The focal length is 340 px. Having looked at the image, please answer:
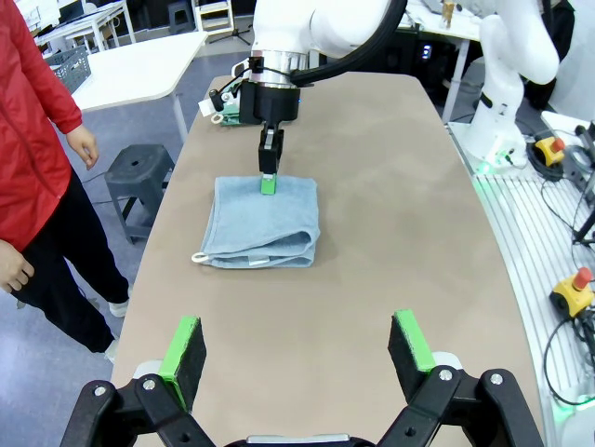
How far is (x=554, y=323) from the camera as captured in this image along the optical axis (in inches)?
21.57

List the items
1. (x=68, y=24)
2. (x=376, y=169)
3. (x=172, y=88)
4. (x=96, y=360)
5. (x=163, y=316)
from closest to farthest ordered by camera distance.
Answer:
1. (x=163, y=316)
2. (x=376, y=169)
3. (x=172, y=88)
4. (x=96, y=360)
5. (x=68, y=24)

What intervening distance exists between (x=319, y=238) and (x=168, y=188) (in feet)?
1.014

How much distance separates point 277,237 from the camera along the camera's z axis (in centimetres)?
50.0

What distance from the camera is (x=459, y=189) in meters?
0.596

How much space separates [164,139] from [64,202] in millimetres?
1614

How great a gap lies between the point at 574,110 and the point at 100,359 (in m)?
3.927

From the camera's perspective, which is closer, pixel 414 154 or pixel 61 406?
pixel 414 154

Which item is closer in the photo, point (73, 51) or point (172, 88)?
point (172, 88)

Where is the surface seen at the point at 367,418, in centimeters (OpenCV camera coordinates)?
(8.6, 22.8, 35.8)

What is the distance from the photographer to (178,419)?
2.98 inches

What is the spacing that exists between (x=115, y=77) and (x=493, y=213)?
50.58 inches

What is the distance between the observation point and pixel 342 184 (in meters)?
0.605

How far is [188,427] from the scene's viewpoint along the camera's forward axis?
0.073 metres

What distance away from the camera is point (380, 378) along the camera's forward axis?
15.33 inches

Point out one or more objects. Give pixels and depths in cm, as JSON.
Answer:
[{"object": "grey stool", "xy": [138, 177], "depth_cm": 132.2}]

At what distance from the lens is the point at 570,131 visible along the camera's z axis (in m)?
0.913

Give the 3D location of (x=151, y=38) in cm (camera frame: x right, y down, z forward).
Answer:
(-205.7, -270.1, 393.8)
